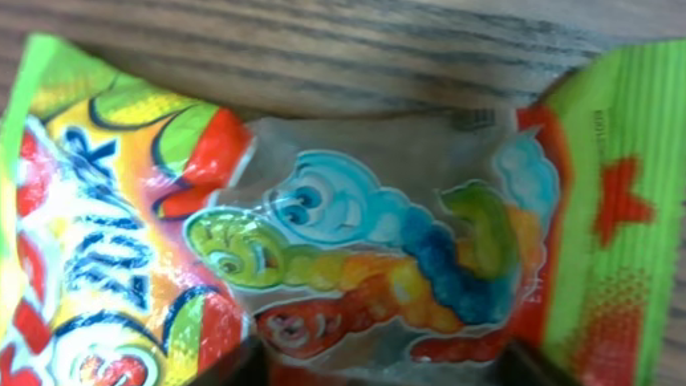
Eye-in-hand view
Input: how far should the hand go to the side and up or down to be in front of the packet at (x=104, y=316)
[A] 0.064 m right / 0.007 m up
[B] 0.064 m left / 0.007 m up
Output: B
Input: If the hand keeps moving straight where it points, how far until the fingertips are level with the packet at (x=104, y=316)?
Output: 0.006 m
